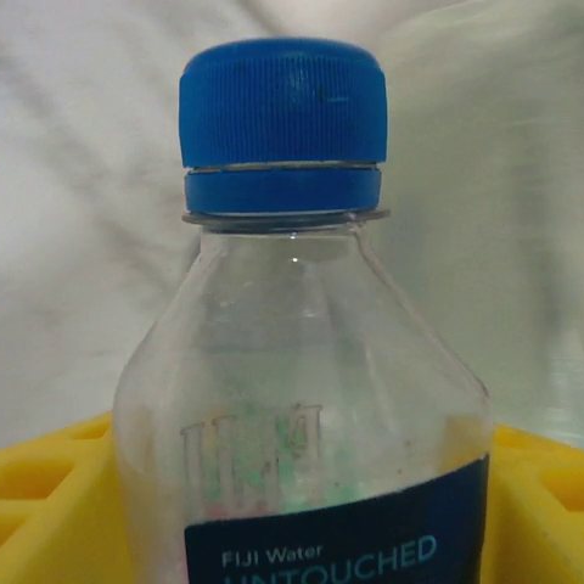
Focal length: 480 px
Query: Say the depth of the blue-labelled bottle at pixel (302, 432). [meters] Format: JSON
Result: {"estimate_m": 0.062}
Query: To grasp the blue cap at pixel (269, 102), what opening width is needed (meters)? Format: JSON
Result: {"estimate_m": 0.033}
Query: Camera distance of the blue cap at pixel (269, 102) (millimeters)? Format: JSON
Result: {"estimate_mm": 66}
